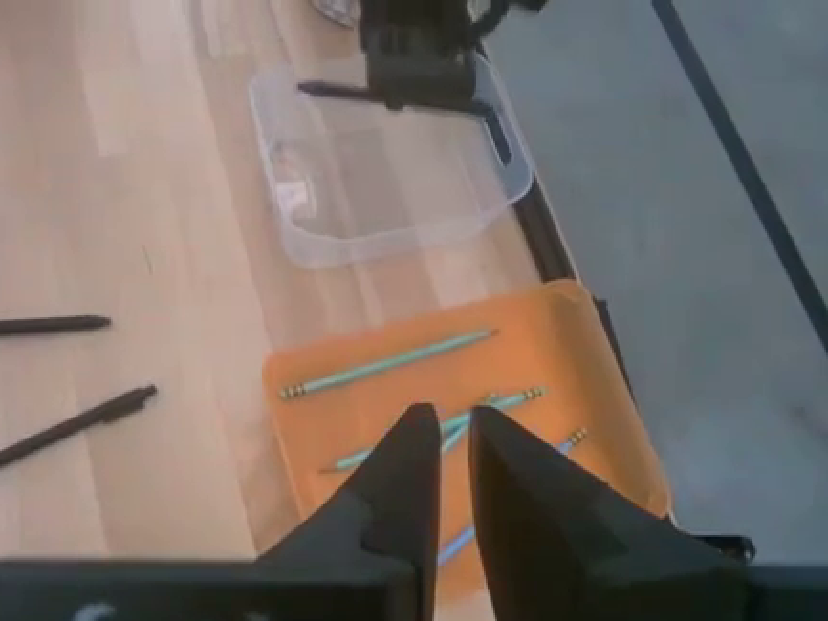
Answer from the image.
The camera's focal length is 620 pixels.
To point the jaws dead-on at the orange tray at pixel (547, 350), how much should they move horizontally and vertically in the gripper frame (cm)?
The gripper should go 12.6 cm to the right and 13.2 cm down.
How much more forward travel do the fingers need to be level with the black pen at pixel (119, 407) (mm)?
I'd say 296 mm.
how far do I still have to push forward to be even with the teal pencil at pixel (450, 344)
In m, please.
About 0.369 m, forward only.
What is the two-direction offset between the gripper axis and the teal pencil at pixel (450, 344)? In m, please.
To center the teal pencil at pixel (450, 344) on the tool axis, the gripper moves 0.044 m to the right and 0.123 m down.
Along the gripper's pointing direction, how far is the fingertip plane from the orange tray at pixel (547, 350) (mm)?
I'd say 379 mm.
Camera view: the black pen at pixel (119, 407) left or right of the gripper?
Should be left.
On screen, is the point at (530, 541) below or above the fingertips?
In the photo, the point at (530, 541) is below the fingertips.
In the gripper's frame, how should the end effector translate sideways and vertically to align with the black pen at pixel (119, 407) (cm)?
The sideways and vertical offset from the gripper's axis to the black pen at pixel (119, 407) is 19.7 cm to the left and 14.3 cm down.
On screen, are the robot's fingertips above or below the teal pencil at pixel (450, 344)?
In the shot, the robot's fingertips are below the teal pencil at pixel (450, 344).
